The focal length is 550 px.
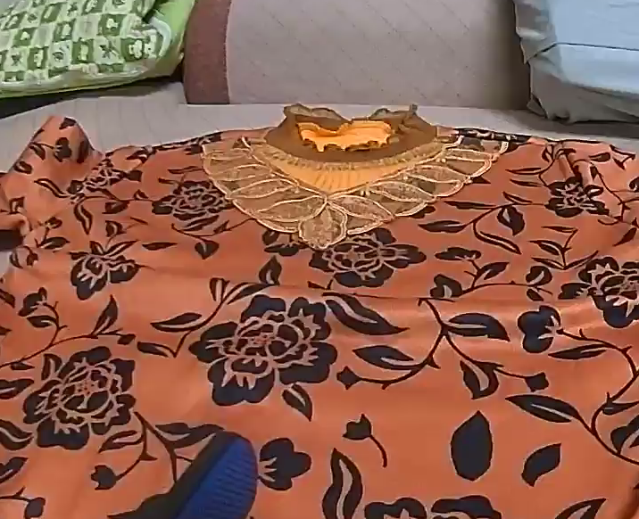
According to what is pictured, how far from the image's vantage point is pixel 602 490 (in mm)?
170

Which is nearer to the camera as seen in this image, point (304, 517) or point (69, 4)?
point (304, 517)

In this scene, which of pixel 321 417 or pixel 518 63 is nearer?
pixel 321 417

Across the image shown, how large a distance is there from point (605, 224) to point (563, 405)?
16.2 centimetres

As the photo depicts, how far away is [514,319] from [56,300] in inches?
10.23

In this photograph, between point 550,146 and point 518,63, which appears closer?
point 550,146

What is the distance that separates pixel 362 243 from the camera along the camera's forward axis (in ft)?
1.083

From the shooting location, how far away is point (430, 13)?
2.232 ft

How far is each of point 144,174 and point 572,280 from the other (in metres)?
0.342

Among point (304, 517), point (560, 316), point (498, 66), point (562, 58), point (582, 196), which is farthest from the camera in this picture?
point (498, 66)

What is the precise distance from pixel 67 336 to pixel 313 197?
0.624 ft

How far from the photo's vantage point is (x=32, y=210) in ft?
1.311

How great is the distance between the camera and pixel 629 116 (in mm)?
535

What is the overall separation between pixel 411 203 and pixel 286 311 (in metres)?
0.139

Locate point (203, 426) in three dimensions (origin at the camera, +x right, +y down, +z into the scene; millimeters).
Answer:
(-52, 69, 223)

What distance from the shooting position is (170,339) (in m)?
0.269

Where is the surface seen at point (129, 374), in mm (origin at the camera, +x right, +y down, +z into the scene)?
(-94, 53, 252)

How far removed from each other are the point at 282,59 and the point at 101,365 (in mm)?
593

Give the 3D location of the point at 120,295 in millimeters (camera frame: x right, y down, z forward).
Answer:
(-115, 20, 300)

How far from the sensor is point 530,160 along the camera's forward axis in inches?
15.96

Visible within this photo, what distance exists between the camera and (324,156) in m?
0.435

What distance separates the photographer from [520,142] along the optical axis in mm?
431

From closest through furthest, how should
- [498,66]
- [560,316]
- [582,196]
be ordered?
[560,316] < [582,196] < [498,66]
